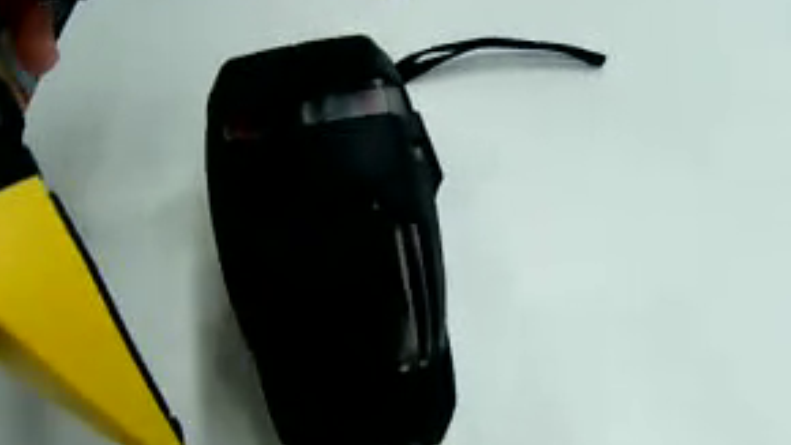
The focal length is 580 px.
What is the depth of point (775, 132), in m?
0.226
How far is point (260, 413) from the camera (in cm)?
15.9
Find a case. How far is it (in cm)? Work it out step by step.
Position in the image: (336, 255)
Edge pixels: (227, 287), (442, 270)
Size in the image = sqrt((442 - 227)^2 + (287 - 270)^2) = 216 px
Actual size: about 4.4 cm
Distance from the camera = focal length * actual size / size in the image = 580 * 4.4 / 216 = 11.8 cm
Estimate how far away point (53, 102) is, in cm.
26.6
